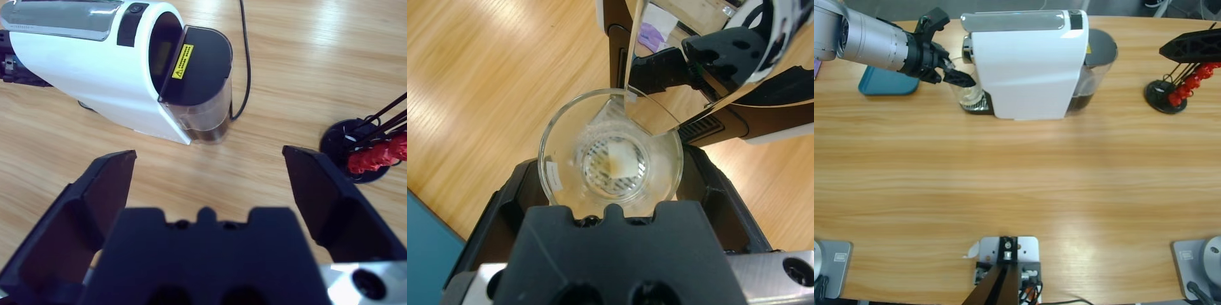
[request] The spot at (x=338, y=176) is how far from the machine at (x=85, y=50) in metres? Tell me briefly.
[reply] Straight line: 0.247 m.
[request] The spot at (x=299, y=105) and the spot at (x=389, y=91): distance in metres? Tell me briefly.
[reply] Estimated: 0.158 m.
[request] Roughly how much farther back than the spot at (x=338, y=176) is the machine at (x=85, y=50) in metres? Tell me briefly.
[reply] About 0.132 m further away.
